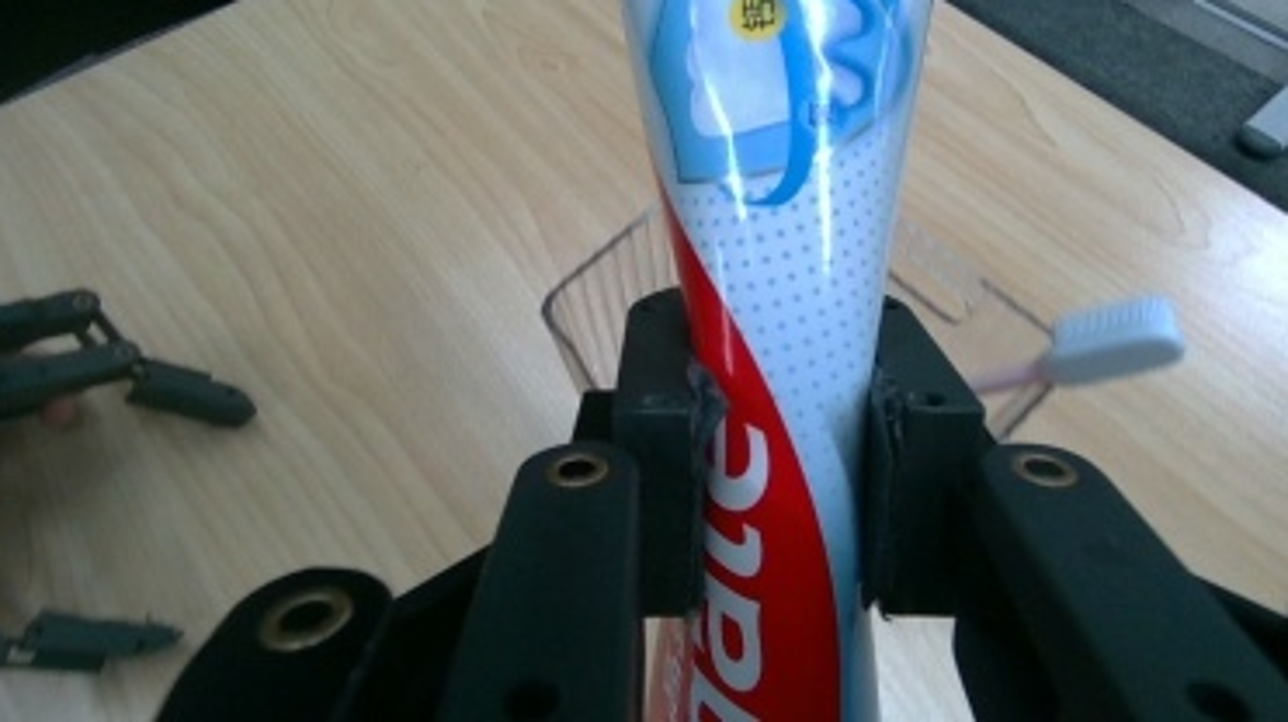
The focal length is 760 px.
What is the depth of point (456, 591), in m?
0.065
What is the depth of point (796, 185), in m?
0.076
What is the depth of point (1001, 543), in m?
0.063
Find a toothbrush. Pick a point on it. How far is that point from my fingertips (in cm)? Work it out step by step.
Where the fingertips would meet: at (756, 348), depth ≈ 11.2 cm
Toothbrush: at (1098, 345), depth ≈ 16.8 cm
Forward = object depth - fingertip depth = 16.8 - 11.2 = 5.6 cm
Right of the fingertips ≈ 8.1 cm
Down from the fingertips ≈ 0.3 cm
Straight-line distance = √(forward² + right² + down²) = √(5.6² + 8.1² + 0.3²) = 9.9 cm
